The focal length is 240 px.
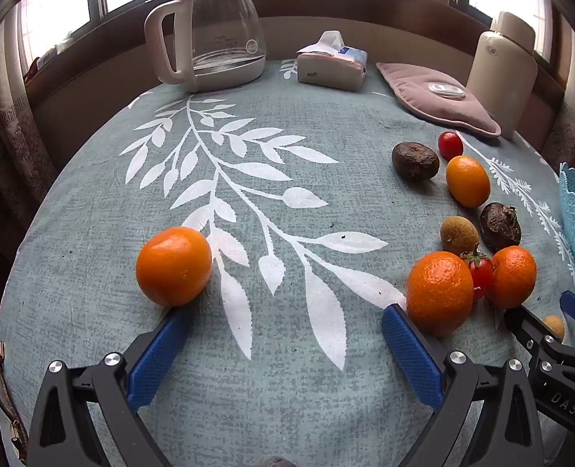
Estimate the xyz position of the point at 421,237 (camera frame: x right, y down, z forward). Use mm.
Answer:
(87, 2, 137)

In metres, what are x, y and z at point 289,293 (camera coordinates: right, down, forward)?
(0.001, 0.030, 0.117)

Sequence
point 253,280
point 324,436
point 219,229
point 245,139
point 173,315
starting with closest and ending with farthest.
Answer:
point 324,436, point 173,315, point 253,280, point 219,229, point 245,139

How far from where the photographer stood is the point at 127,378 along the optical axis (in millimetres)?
56

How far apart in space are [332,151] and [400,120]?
109 millimetres

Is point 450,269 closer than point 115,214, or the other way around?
point 450,269

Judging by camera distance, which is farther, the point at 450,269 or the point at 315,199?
the point at 315,199

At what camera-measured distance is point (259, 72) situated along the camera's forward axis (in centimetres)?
32.4

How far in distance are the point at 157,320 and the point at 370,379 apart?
10.8 cm

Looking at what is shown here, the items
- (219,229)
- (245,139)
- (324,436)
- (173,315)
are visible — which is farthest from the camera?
(245,139)

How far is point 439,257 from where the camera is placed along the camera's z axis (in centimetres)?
9.2

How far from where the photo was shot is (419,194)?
16.1 centimetres

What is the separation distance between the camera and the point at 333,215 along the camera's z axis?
147 mm

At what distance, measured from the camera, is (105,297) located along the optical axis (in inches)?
4.29

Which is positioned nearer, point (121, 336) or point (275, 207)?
point (121, 336)

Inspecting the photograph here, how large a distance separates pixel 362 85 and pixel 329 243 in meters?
0.303

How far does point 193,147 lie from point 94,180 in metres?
0.106

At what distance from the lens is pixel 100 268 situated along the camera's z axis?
0.120 meters

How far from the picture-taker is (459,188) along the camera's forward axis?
147 millimetres

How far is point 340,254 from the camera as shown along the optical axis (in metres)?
0.130

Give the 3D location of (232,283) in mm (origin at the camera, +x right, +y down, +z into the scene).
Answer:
(-28, 26, 120)

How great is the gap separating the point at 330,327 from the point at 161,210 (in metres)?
0.133

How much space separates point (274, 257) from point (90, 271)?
0.414ft
